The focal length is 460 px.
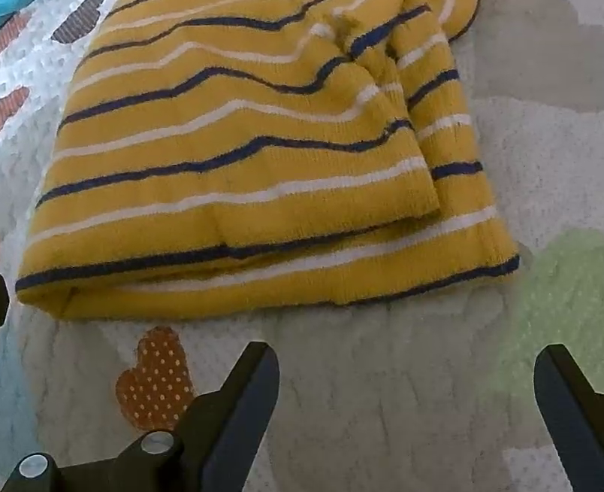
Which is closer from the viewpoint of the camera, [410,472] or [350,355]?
[410,472]

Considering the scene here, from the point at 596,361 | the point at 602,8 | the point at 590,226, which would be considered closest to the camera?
the point at 596,361

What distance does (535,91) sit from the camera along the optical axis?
214 millimetres

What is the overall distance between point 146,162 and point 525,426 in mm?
179

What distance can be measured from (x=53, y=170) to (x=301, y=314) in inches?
5.38

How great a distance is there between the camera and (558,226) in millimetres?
175

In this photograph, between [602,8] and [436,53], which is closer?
[436,53]

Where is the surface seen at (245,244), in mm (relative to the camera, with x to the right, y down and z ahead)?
(-21, -1, 166)

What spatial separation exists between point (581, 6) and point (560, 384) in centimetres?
27.7

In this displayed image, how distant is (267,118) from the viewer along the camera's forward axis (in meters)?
0.18

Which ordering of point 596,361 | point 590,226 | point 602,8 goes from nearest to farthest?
point 596,361, point 590,226, point 602,8

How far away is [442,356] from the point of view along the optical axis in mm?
161

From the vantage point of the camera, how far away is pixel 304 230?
0.528 ft

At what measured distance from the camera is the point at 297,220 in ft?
0.53

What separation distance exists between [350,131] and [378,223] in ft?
0.12

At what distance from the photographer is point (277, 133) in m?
0.17

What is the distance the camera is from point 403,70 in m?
0.18

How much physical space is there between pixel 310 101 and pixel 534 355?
0.432ft

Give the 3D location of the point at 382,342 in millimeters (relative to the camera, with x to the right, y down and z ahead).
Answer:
(29, 37, 170)

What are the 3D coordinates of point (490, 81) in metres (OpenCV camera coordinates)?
(0.100, -0.090, 0.224)

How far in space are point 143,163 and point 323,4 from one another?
106 millimetres

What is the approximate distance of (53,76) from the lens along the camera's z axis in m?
0.36

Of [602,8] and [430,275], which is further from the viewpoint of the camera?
[602,8]
